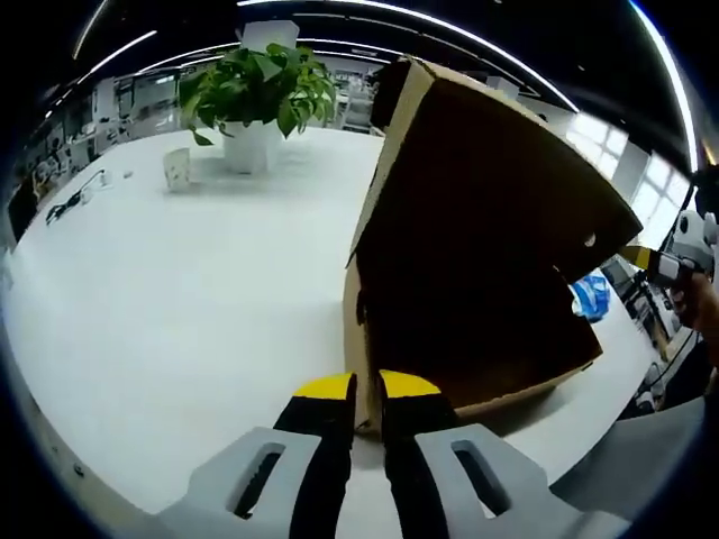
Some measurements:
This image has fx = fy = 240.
the depth at pixel x=314, y=319?
244 millimetres
the depth at pixel x=507, y=416?
192 millimetres
the depth at pixel x=331, y=258?
318 millimetres
the depth at pixel x=327, y=442?
56 millimetres
the depth at pixel x=373, y=121?
2378 millimetres
